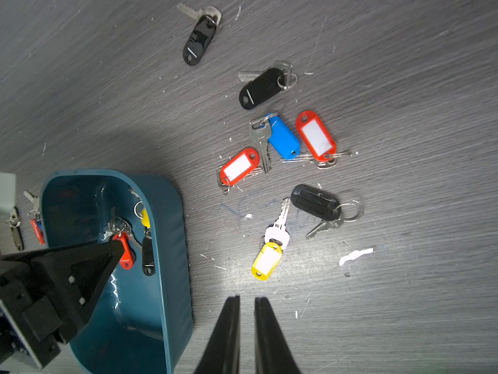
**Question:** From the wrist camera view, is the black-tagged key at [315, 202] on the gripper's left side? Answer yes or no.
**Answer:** no

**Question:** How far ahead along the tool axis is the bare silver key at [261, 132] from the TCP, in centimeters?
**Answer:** 15 centimeters ahead.

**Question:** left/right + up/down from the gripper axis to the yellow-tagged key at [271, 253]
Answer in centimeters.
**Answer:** Go 2 centimeters to the right and 8 centimeters down.

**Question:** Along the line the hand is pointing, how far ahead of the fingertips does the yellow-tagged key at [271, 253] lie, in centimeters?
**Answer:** About 11 centimeters.

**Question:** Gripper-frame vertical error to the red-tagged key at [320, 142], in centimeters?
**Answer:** The up/down offset of the red-tagged key at [320, 142] from the tool axis, in the end effector's frame, is 3 centimeters up.

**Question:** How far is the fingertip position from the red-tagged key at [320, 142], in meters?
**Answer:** I estimate 0.15 meters.

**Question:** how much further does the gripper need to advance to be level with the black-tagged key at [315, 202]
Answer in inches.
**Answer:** Approximately 5 inches.

